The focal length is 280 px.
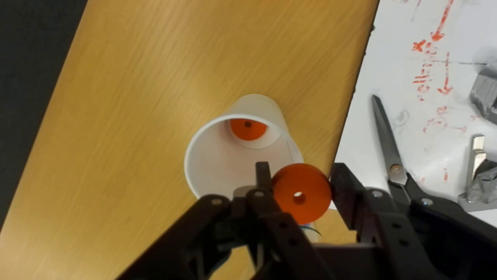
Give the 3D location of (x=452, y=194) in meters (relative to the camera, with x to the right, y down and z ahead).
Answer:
(0.218, 0.056, 0.307)

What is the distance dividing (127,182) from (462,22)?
1.252 feet

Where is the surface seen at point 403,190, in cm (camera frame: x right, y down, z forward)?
(16.3, 5.1, 30.1)

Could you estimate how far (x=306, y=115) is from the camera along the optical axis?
0.29 metres

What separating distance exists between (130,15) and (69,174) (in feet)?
0.71

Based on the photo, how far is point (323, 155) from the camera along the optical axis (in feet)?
1.02

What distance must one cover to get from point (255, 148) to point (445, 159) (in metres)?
0.20

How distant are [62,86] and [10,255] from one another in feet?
1.06

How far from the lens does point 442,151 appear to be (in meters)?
0.29

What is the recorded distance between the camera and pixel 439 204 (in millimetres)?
118

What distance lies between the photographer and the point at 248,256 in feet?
1.27

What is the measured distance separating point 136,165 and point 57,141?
10.0cm

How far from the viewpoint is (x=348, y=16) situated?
25.0 cm

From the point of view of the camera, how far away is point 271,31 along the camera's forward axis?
26.3cm

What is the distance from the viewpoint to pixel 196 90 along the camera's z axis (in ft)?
0.97

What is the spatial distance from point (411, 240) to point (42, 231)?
0.49 meters

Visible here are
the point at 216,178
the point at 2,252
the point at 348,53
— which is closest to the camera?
the point at 216,178

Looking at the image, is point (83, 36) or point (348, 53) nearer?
point (348, 53)

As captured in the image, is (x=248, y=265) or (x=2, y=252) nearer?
(x=248, y=265)

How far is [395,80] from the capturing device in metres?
0.27

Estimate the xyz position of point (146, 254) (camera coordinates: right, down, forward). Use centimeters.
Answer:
(-3.2, 3.5, 9.0)

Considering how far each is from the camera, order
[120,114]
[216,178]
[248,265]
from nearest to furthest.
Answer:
[216,178] → [120,114] → [248,265]

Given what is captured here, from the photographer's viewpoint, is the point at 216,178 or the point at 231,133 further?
the point at 231,133
